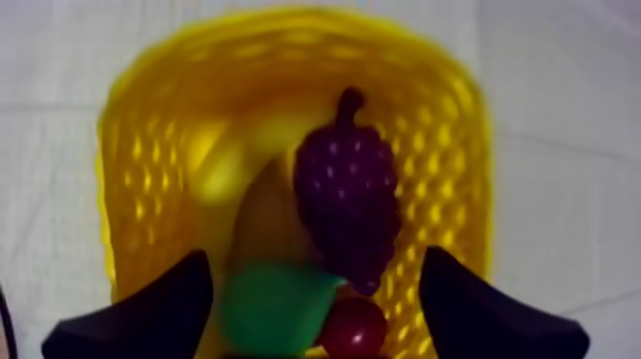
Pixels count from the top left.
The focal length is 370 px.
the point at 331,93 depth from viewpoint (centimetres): 21.8
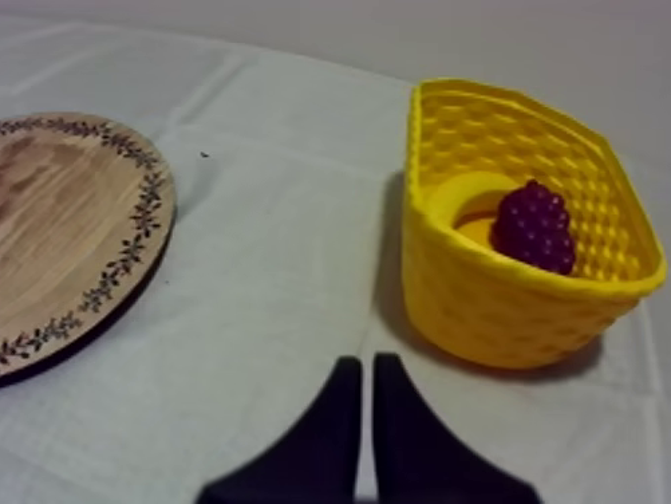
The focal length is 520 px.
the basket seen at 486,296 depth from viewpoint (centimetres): 27.8
